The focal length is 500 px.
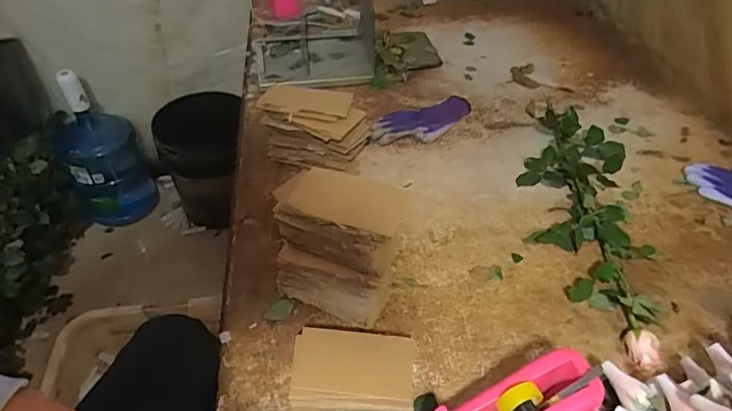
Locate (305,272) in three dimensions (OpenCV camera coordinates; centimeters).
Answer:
(-8.2, 9.0, 66.7)

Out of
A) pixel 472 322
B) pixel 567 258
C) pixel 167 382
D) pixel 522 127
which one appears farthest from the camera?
pixel 522 127

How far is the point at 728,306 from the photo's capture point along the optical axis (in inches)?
27.41

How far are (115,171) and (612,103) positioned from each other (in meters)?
1.508

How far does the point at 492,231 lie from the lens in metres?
0.807

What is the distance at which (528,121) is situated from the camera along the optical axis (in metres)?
1.035

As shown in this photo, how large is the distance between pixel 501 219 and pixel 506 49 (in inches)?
23.11

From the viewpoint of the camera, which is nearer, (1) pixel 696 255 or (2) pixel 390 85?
(1) pixel 696 255

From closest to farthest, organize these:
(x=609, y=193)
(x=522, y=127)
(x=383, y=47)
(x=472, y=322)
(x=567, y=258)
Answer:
(x=472, y=322), (x=567, y=258), (x=609, y=193), (x=522, y=127), (x=383, y=47)

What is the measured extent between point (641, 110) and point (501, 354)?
71.1 centimetres

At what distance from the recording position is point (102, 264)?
1742 mm

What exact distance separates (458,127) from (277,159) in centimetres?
37.2

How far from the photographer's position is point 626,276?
0.738m

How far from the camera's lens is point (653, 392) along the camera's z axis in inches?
21.94

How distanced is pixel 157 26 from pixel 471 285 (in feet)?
4.574

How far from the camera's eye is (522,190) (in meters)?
0.886

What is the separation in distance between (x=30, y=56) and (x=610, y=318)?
1.652 m

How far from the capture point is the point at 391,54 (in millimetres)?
1125

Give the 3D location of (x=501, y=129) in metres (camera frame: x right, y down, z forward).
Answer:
(0.277, -0.155, 1.013)

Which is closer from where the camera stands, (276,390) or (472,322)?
(276,390)

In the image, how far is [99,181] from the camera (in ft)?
5.255

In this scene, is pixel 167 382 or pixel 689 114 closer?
pixel 167 382

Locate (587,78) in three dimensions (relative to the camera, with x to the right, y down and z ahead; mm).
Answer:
(510, -293, 1145)
